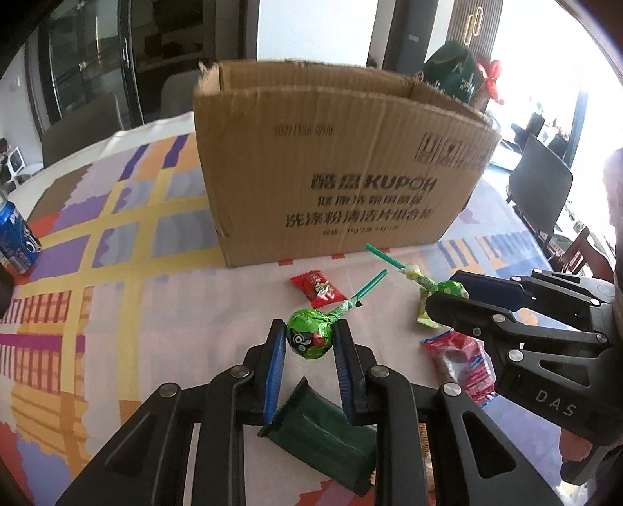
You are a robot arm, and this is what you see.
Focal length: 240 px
**Compute the norm of the vector from the point at 483,289 to the point at 258,75. (Unit: metres)**
About 0.269 metres apart.

**Compute the norm of the vector from the point at 428,388 to the point at 154,341. (Unit: metres)**
About 0.192 metres apart.

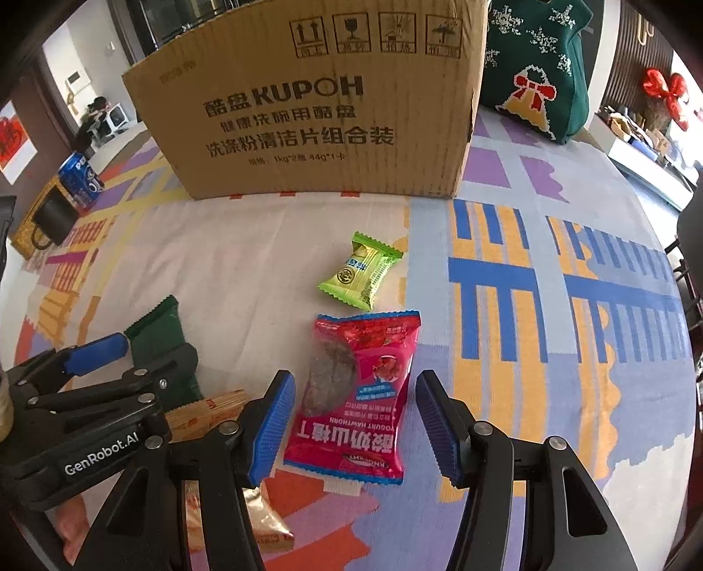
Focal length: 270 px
**Compute the norm of the vector from the point at 480,277 to the point at 329,410. (Unit: metres)**
About 0.114 metres apart.

**Compute the norm of the vector from the point at 292,395 to the point at 147,404. (Unit: metres)**
About 0.062 metres apart.

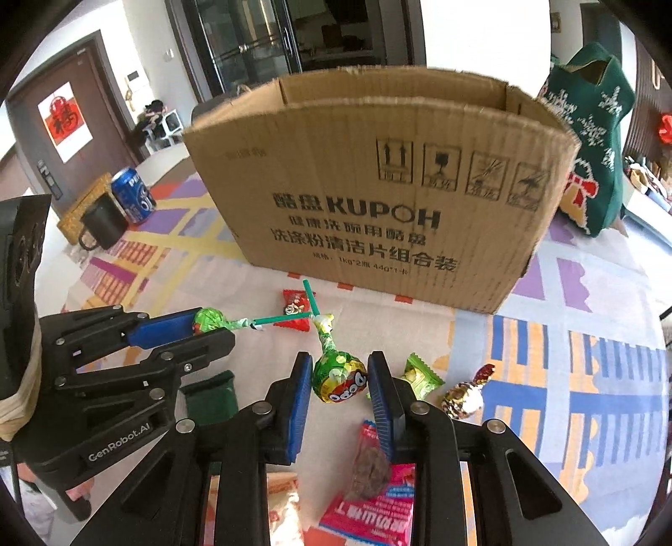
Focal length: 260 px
**Compute the norm of the vector from the point at 423,155 to the point at 356,323. (Unit: metres)**
About 0.134 metres apart.

**Compute the norm of the vector from the point at 379,96 to the point at 169,124. (Unit: metres)**
About 2.157 metres apart.

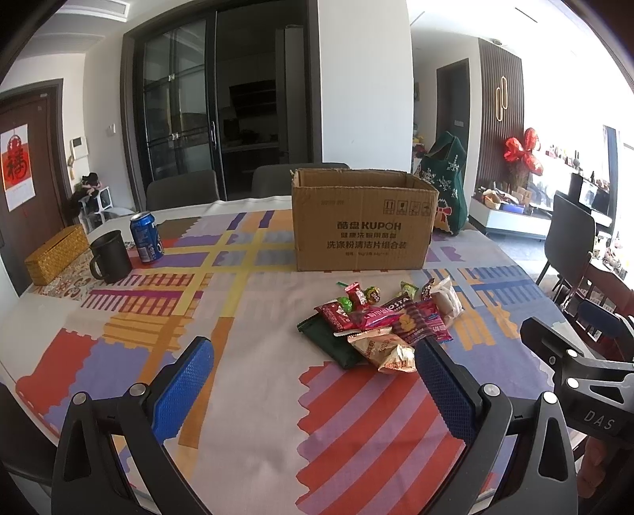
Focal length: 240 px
**Compute the norm of the vector from the point at 281,169 to the point at 120,225. (Unit: metres)**
About 0.703 metres apart.

**Compute the norm of the vector from the point at 471,133 to the point at 451,124. (Unit: metres)**
About 1.063 metres apart.

